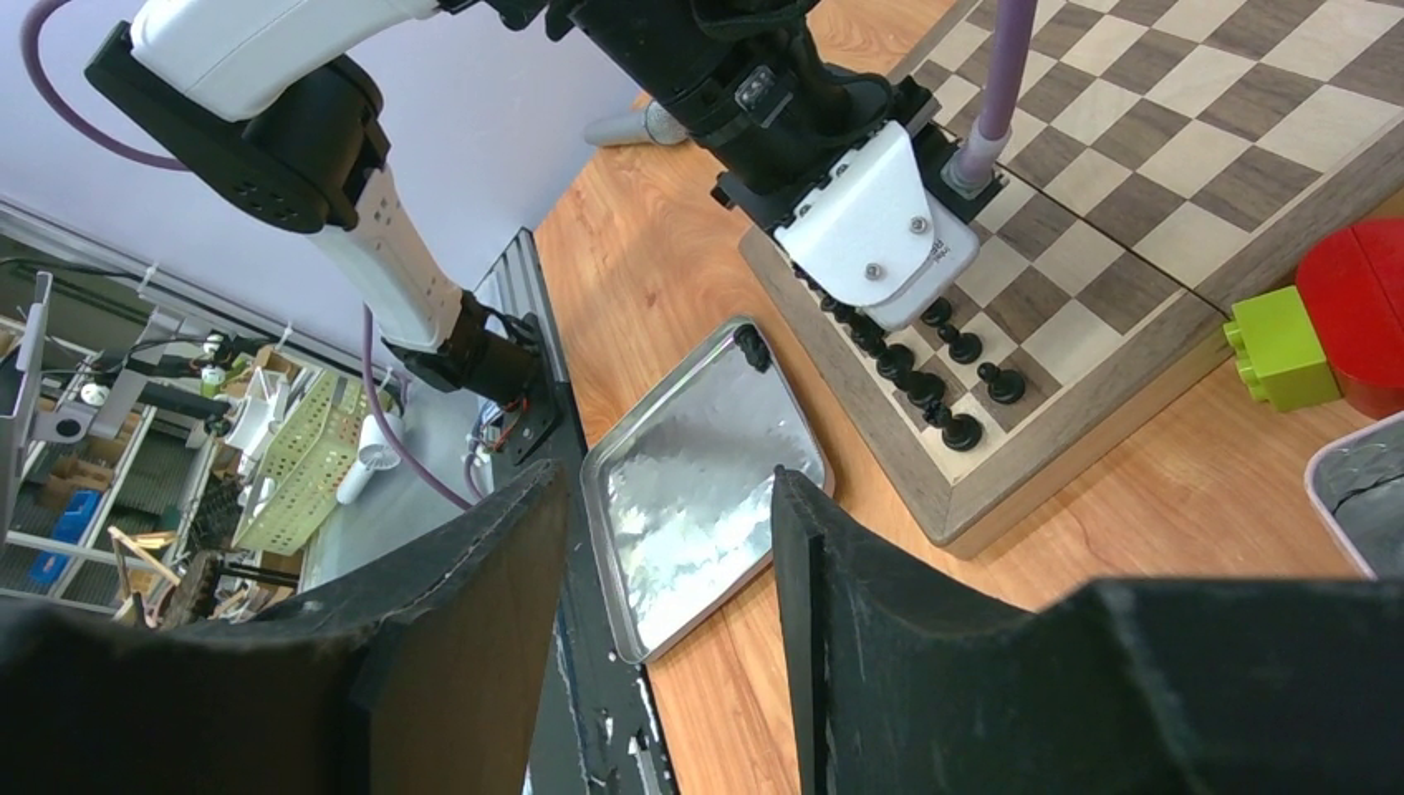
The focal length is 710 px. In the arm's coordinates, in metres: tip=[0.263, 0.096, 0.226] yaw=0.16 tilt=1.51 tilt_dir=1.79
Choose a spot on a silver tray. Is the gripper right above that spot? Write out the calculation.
Silver tray: pixel (679, 464)
Going straight down, the gripper lands at: (1029, 661)
Offset right in the picture ≈ -0.208 m
Offset up in the picture ≈ 0.172 m
Picture right, in the arm's axes = (cos(yaw), sin(yaw)) = (cos(0.16), sin(0.16)) = (0.987, 0.159)
Picture up, in the arm's axes = (-sin(yaw), cos(yaw)) = (-0.159, 0.987)
Move = offset right · picture right + offset up · picture up = -0.208 · (0.987, 0.159) + 0.172 · (-0.159, 0.987) = (-0.233, 0.137) m
New position = tip + move = (0.263, 0.096) + (-0.233, 0.137) = (0.030, 0.233) m
Distance to move = √((-0.233)² + 0.137²) = 0.270 m
Lined up (within 0.02 m)? 0.270 ≥ 0.02, so no
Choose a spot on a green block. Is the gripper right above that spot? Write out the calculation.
Green block: pixel (1283, 371)
Going straight down, the gripper lands at: (1029, 661)
Offset right in the picture ≈ 0.112 m
Offset up in the picture ≈ 0.072 m
Picture right, in the arm's axes = (cos(yaw), sin(yaw)) = (cos(0.16), sin(0.16)) = (0.987, 0.159)
Picture up, in the arm's axes = (-sin(yaw), cos(yaw)) = (-0.159, 0.987)
Move = offset right · picture right + offset up · picture up = 0.112 · (0.987, 0.159) + 0.072 · (-0.159, 0.987) = (0.099, 0.089) m
New position = tip + move = (0.263, 0.096) + (0.099, 0.089) = (0.362, 0.185) m
Distance to move = √(0.099² + 0.089²) = 0.133 m
Lined up (within 0.02 m)? 0.133 ≥ 0.02, so no
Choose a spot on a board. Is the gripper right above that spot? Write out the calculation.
Board: pixel (1206, 148)
Going straight down, the gripper lands at: (1029, 661)
Offset right in the picture ≈ 0.128 m
Offset up in the picture ≈ 0.183 m
Picture right, in the arm's axes = (cos(yaw), sin(yaw)) = (cos(0.16), sin(0.16)) = (0.987, 0.159)
Picture up, in the arm's axes = (-sin(yaw), cos(yaw)) = (-0.159, 0.987)
Move = offset right · picture right + offset up · picture up = 0.128 · (0.987, 0.159) + 0.183 · (-0.159, 0.987) = (0.097, 0.201) m
New position = tip + move = (0.263, 0.096) + (0.097, 0.201) = (0.360, 0.297) m
Distance to move = √(0.097² + 0.201²) = 0.223 m
Lined up (within 0.02 m)? 0.223 ≥ 0.02, so no
